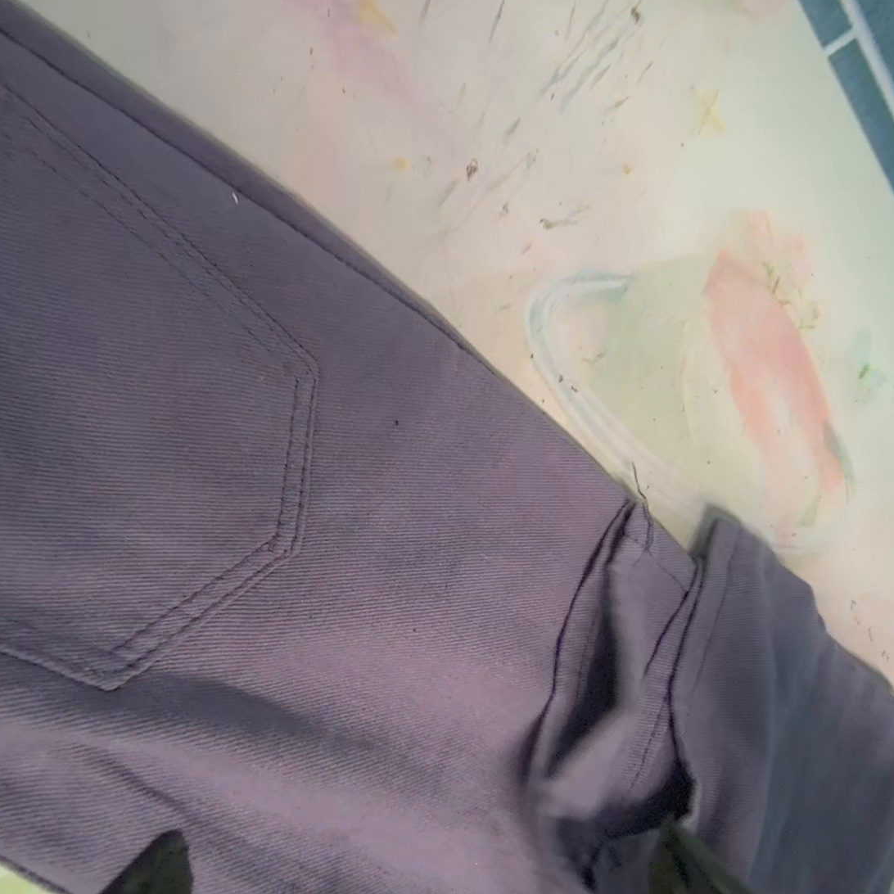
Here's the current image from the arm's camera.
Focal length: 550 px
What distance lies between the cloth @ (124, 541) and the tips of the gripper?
13.0 centimetres, roughly.
